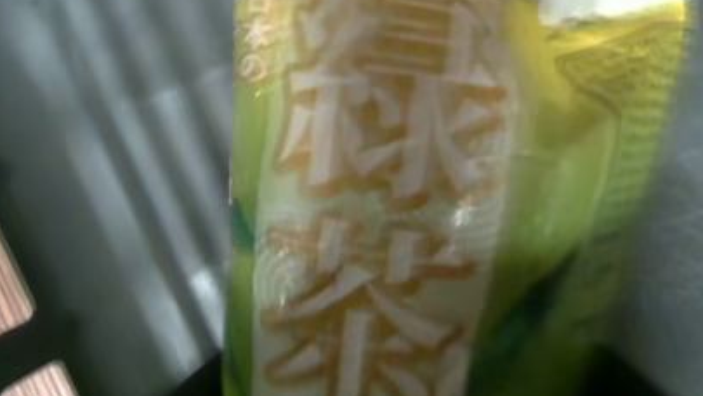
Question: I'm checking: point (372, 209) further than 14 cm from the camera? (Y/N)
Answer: N

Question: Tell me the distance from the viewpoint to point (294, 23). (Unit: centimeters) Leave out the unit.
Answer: 6.2

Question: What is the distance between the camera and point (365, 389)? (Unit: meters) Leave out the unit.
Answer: 0.066

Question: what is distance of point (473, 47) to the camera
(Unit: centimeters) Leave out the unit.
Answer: 6.0

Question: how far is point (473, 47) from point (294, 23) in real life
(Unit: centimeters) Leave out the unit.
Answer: 2.0

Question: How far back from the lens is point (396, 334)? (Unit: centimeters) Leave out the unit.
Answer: 6.4

